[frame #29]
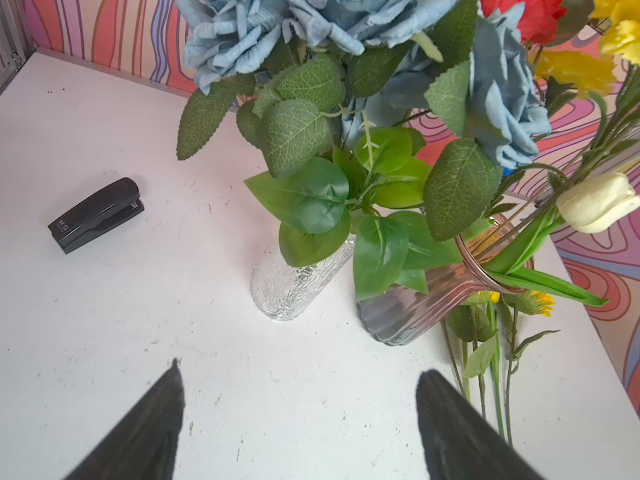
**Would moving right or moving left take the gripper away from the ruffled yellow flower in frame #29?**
left

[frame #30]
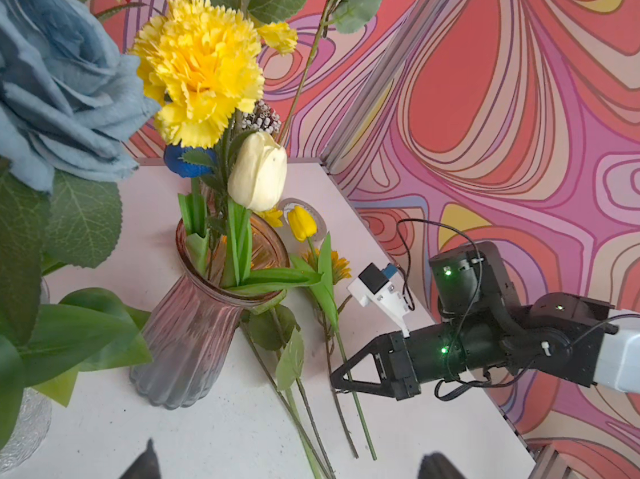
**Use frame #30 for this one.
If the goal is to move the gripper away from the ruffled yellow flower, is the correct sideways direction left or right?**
right

